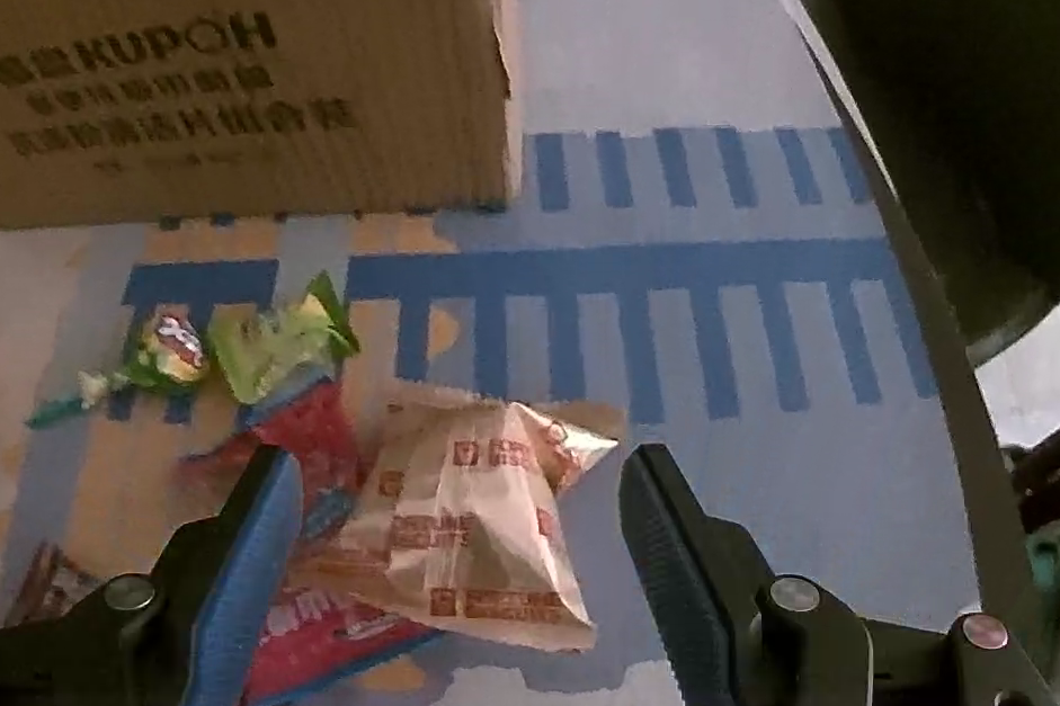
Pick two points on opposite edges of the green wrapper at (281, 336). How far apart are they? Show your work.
Physical size ≈ 4.4 cm
Edge pixels: (219, 366), (344, 306)
Size in the image = sqrt((344 - 219)^2 + (366 - 306)^2) = 139 px
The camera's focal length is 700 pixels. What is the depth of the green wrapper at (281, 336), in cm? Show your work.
Distance from the camera = focal length * physical size / size in the image = 700 * 4.4 / 139 = 22.2 cm
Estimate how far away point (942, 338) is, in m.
0.19
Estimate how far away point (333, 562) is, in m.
0.14
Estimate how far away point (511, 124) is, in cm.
21.0
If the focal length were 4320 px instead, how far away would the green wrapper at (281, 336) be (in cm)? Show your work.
Distance from the camera = focal length * physical size / size in the image = 4320 * 4.4 / 139 = 136.7 cm
